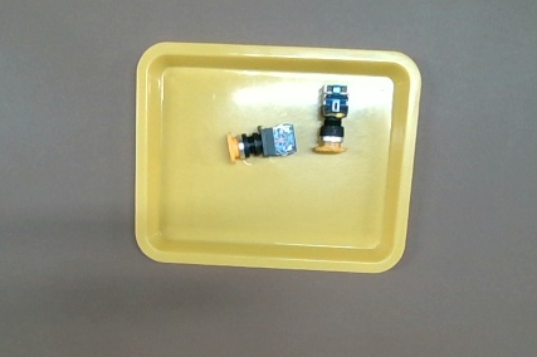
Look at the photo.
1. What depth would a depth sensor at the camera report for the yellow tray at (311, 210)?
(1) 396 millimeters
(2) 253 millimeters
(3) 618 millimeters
3
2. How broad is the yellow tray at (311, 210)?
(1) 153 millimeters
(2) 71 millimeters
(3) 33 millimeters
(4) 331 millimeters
4
